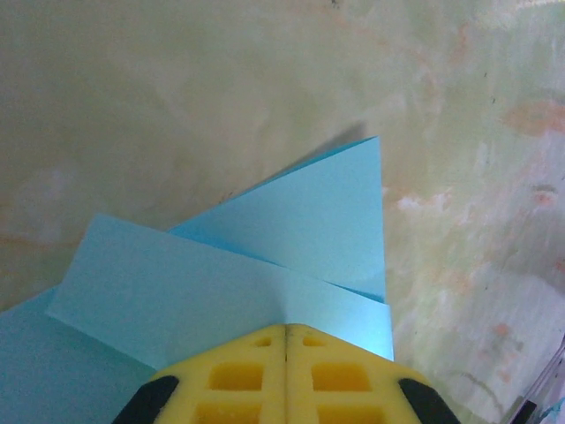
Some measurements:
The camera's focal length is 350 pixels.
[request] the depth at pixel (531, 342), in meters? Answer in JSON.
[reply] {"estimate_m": 0.36}
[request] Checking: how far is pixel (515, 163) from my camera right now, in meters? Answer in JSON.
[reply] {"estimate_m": 0.19}
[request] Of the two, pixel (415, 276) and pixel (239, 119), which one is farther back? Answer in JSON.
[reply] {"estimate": "pixel (415, 276)"}
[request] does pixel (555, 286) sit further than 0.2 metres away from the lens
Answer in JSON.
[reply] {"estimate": true}
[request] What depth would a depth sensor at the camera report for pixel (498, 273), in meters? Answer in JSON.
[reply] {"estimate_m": 0.22}
